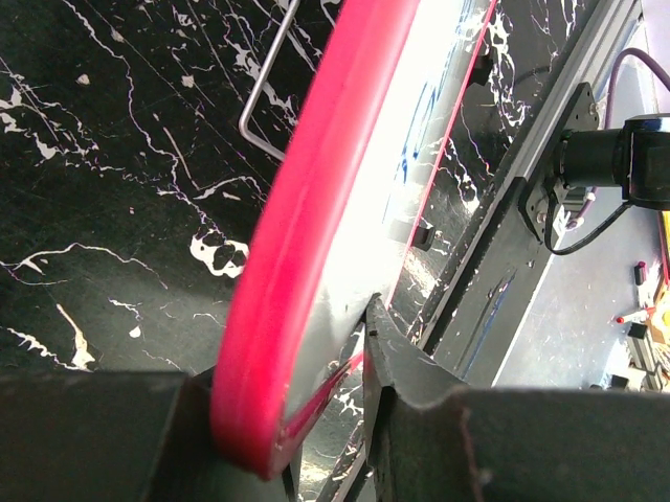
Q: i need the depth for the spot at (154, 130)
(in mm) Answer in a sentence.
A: The spot at (154, 130) sits 208 millimetres from the camera.
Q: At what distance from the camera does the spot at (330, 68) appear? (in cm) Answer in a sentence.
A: Along the camera's viewing axis, the spot at (330, 68) is 6.7 centimetres out.
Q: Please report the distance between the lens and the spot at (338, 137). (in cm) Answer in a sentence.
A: The depth of the spot at (338, 137) is 6.4 centimetres.
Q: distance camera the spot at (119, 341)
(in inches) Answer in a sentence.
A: The distance from the camera to the spot at (119, 341) is 8.3 inches.
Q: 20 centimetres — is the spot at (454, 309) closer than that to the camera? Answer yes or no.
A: no
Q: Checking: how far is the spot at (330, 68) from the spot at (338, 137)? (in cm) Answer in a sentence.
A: The straight-line distance between the spot at (330, 68) and the spot at (338, 137) is 1.3 centimetres.
